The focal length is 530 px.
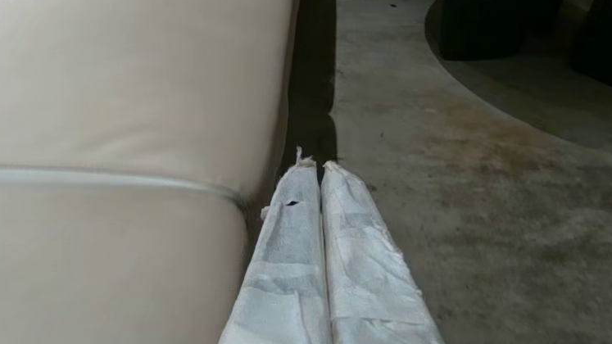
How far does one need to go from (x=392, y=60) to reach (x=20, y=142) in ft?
3.882

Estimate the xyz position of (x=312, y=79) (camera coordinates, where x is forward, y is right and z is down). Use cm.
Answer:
(143.1, 1.3, -24.2)

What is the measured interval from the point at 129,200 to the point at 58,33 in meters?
0.320

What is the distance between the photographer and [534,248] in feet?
3.373

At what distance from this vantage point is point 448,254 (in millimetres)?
1008

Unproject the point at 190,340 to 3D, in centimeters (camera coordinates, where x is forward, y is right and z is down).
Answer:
(34.6, -7.8, 11.3)

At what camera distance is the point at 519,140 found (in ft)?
4.168

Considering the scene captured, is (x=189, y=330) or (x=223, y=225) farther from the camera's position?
(x=223, y=225)

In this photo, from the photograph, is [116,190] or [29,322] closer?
[29,322]

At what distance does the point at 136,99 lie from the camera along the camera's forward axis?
0.552 metres

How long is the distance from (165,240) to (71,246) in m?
0.073

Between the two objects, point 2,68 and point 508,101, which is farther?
point 508,101

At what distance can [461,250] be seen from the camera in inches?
40.03

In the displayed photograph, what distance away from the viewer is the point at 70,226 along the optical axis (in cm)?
41.4

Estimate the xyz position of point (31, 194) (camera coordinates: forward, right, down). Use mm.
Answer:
(441, -238, 19)

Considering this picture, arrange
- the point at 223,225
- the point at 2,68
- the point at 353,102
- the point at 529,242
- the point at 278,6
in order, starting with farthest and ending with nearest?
the point at 353,102
the point at 529,242
the point at 278,6
the point at 2,68
the point at 223,225

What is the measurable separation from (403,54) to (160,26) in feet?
3.283

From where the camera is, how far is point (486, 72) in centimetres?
148.9

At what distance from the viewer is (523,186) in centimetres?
115.6

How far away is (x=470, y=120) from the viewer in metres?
1.324

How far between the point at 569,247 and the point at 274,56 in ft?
2.364

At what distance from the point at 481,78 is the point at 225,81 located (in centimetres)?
105.1

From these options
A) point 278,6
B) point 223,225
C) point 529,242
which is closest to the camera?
point 223,225
